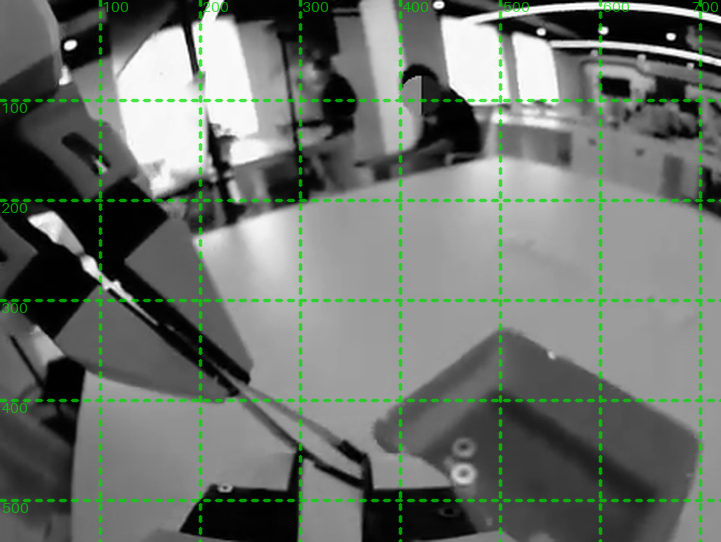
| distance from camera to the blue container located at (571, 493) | 15.1 centimeters. |
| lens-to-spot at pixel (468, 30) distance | 369.4 centimeters. |
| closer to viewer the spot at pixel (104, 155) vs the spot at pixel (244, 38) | The spot at pixel (104, 155). |
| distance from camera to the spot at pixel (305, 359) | 30.5 centimeters. |
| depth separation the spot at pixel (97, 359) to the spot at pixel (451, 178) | 78.3 centimeters. |
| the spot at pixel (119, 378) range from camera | 7.0 centimeters. |
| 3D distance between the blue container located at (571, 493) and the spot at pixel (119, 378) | 23.5 centimeters. |
